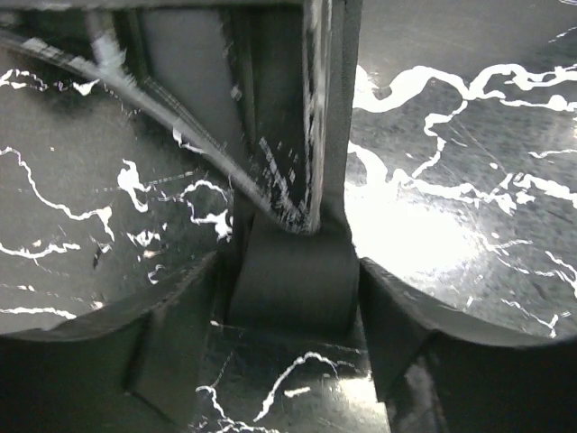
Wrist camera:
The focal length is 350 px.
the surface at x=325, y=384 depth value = 152 millimetres.
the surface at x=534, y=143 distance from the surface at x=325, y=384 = 145 millimetres.
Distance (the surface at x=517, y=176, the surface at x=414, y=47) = 76 millimetres.
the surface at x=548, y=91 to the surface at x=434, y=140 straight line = 60 millimetres.
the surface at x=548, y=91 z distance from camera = 162 millimetres.
